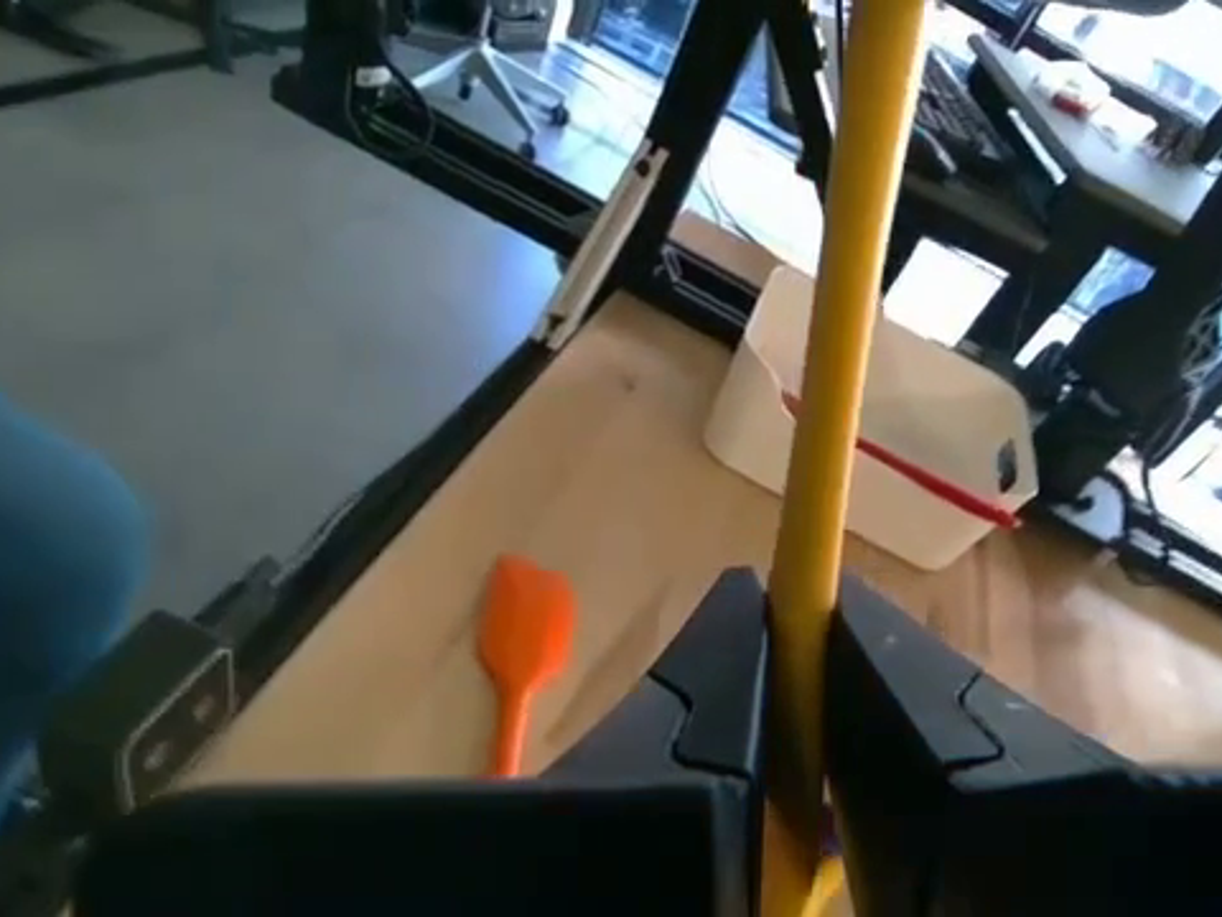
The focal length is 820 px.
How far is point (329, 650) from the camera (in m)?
0.322
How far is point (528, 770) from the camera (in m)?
0.321
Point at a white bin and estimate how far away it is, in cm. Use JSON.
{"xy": [945, 411], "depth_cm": 57.1}
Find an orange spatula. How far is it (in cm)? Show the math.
Pixel: (528, 620)
Endpoints: (481, 662), (554, 674)
Span in pixels = √((554 - 481)² + (674 - 662)²) = 74 px
True span ≈ 3.1 cm
Depth = focal length × true span / span in pixels = 820 × 3.1 / 74 = 34.4 cm
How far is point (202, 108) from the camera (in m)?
2.045
